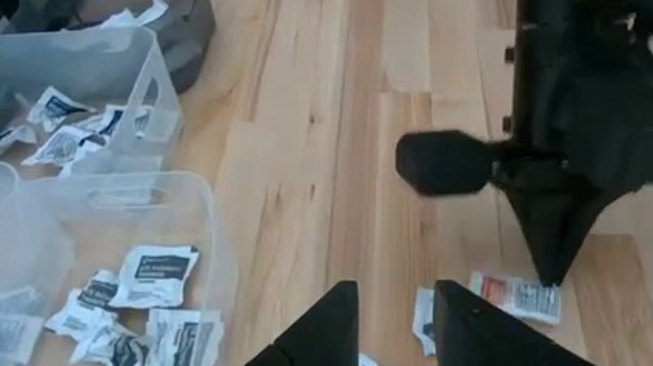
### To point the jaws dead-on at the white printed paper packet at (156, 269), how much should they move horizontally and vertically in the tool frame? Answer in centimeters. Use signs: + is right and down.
[-15.2, 10.0]

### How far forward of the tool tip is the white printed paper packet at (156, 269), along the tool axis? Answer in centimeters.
22.6

